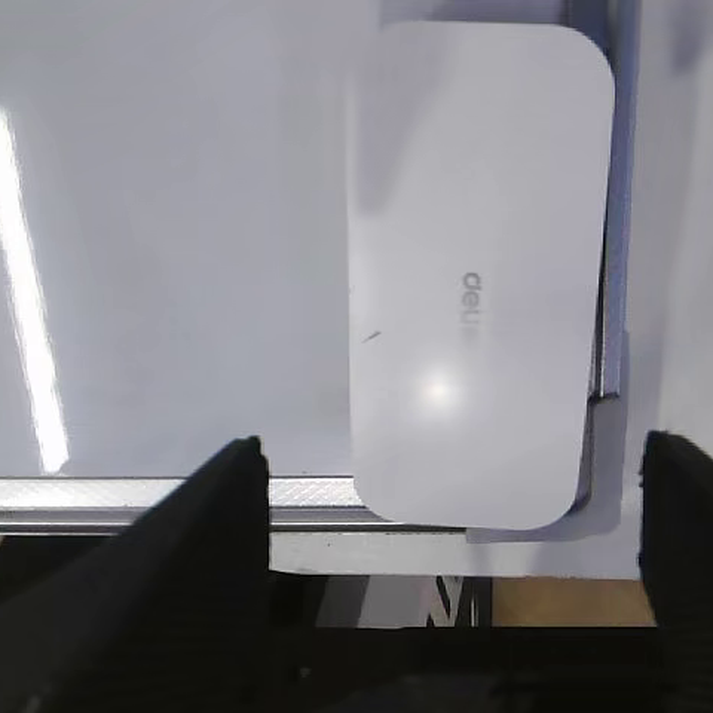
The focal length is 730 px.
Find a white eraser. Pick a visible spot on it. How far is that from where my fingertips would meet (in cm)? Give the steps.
Where the fingertips would meet: at (450, 482), depth ≈ 12.1 cm
White eraser: at (479, 268), depth ≈ 17.5 cm
Forward = object depth - fingertip depth = 17.5 - 12.1 = 5.4 cm
Right of the fingertips ≈ 0.6 cm
Down from the fingertips ≈ -4.0 cm
Distance = sqrt(forward^2 + right^2 + down^2) = sqrt(5.4^2 + 0.6^2 + (-4.0)^2) = 6.7 cm
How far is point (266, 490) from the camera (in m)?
0.12
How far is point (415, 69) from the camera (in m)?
0.17
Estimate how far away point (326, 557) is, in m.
0.25
